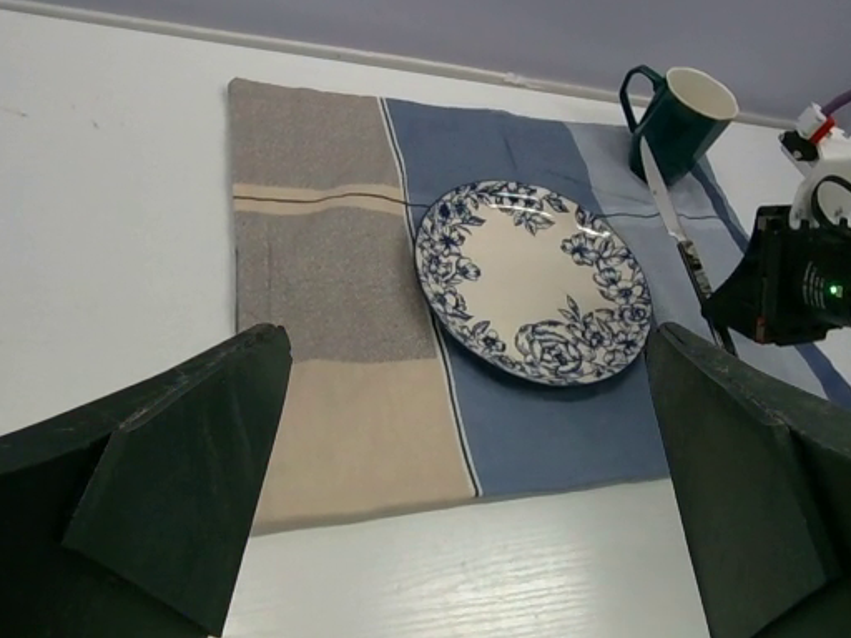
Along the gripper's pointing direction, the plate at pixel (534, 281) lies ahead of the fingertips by 261 mm.
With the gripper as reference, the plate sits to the right.
